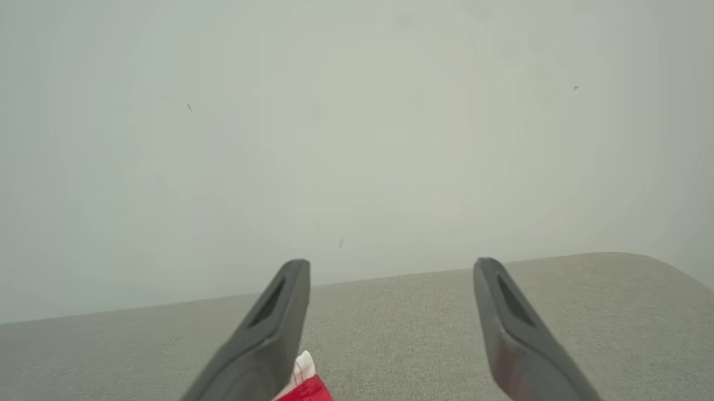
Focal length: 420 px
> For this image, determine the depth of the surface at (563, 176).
60.8 centimetres.
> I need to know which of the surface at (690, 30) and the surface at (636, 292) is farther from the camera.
The surface at (690, 30) is the more distant one.
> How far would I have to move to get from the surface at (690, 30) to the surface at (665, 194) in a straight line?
Looks like 24.1 centimetres.
